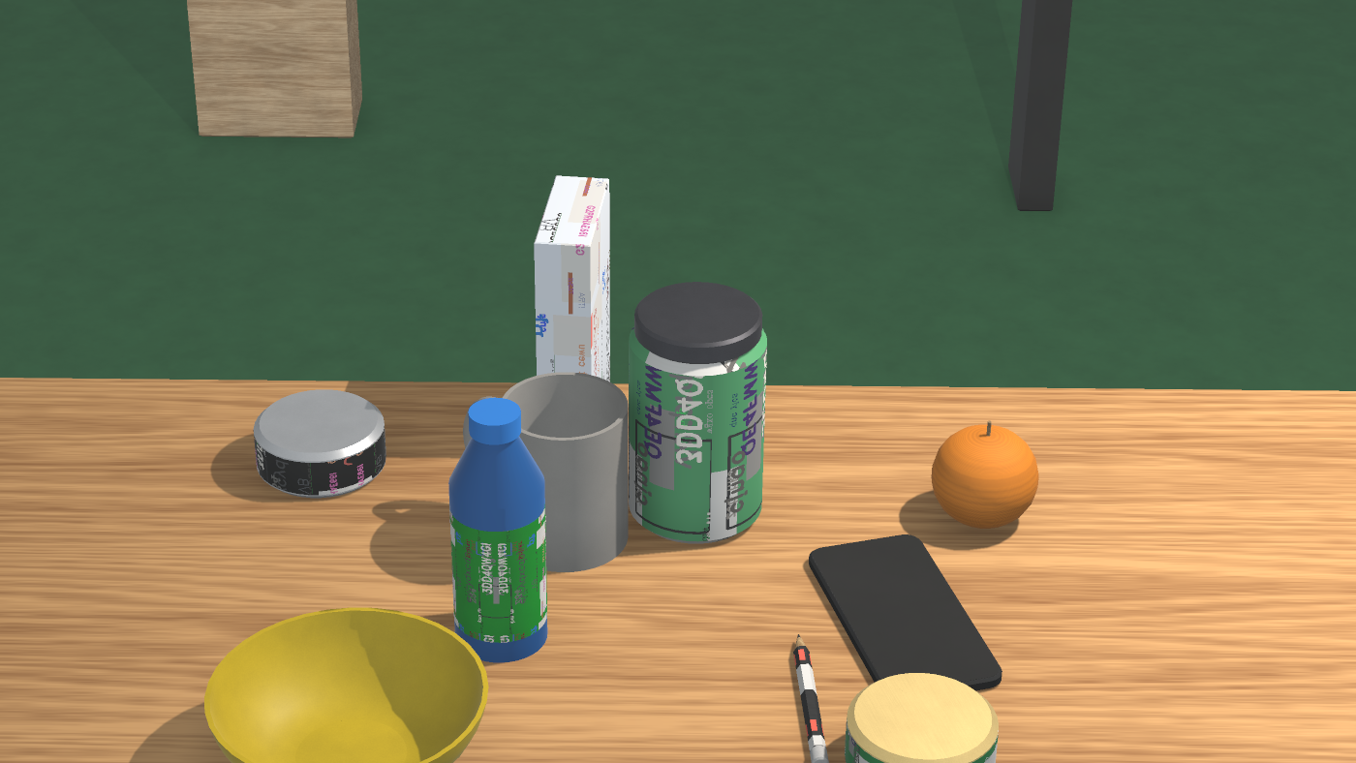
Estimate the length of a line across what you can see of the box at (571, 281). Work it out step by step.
True size ~ 13.1 cm
Edges: (571, 176), (571, 372)
Size in the image = 372 - 176 = 196 px
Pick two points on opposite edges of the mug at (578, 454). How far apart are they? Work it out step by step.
True size ~ 12.2 cm
Edges: (558, 373), (606, 561)
Size in the image = sqrt((606 - 558)**2 + (561 - 373)**2) = 194 px
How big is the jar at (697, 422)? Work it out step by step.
True size ~ 16.5 cm
Edges: (697, 282), (697, 543)
Size in the image = 543 - 282 = 261 px
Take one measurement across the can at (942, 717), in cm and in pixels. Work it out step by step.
True size ~ 8.4 cm
Edges: (847, 717), (997, 717)
Size in the image = 997 - 847 = 150 px
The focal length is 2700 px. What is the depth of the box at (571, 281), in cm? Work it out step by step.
Depth = focal length * true size / size in the image = 2700 * 13.1 / 196 = 180.5 cm
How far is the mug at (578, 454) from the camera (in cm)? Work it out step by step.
Depth = focal length * true size / size in the image = 2700 * 12.2 / 194 = 169.8 cm
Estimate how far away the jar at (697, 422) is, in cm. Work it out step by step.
Depth = focal length * true size / size in the image = 2700 * 16.5 / 261 = 170.7 cm
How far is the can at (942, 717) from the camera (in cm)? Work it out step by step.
Depth = focal length * true size / size in the image = 2700 * 8.4 / 150 = 151.2 cm
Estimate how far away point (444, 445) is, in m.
1.804
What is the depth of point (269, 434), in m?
1.749
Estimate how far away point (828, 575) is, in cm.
166.9
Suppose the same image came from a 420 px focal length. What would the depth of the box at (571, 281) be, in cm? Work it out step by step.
Depth = focal length * true size / size in the image = 420 * 13.1 / 196 = 28.1 cm
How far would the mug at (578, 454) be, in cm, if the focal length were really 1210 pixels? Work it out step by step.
Depth = focal length * true size / size in the image = 1210 * 12.2 / 194 = 76.1 cm
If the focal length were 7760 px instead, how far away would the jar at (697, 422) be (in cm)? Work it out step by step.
Depth = focal length * true size / size in the image = 7760 * 16.5 / 261 = 490.6 cm
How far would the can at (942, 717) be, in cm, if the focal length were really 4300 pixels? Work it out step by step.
Depth = focal length * true size / size in the image = 4300 * 8.4 / 150 = 240.8 cm
